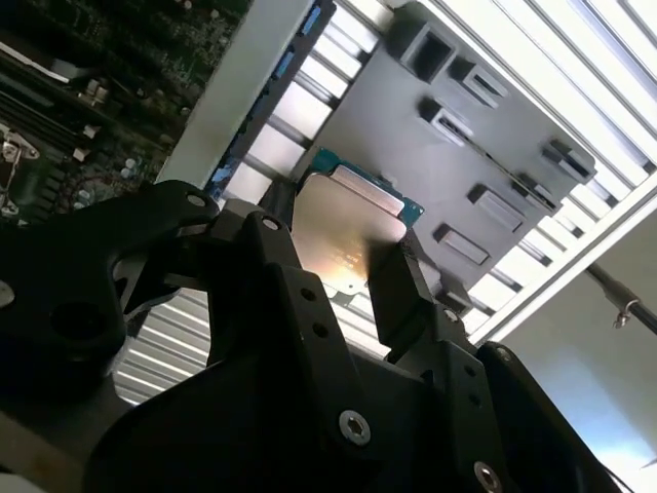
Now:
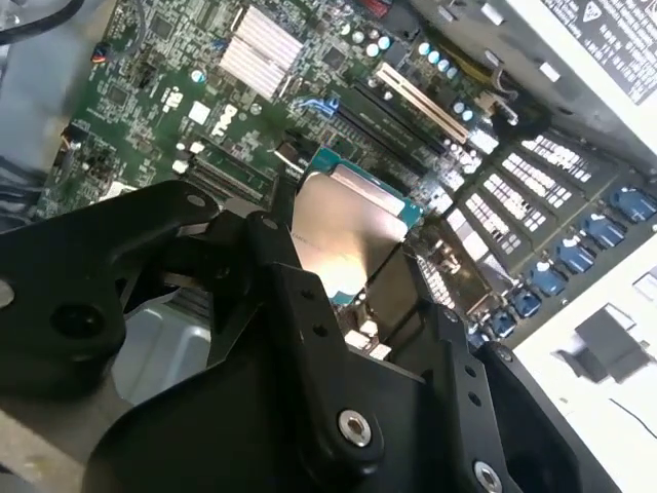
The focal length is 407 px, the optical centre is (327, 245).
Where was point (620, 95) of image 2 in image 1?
out of view
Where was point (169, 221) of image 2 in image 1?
on the gripper
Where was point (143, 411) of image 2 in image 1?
on the gripper
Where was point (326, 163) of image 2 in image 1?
moved
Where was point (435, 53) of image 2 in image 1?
out of view
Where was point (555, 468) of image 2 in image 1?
on the gripper
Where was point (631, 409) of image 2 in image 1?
hidden
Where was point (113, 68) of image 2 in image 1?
out of view
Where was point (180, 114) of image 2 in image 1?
out of view
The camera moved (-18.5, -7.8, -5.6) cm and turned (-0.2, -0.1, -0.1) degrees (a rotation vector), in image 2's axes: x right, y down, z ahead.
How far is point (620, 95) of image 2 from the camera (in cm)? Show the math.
Match in image 1: out of view, so can't triangulate
Estimated depth: about 16.3 cm
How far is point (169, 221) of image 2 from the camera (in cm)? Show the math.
Match in image 1: it moves with the camera, so can't triangulate
Estimated depth: about 9.2 cm
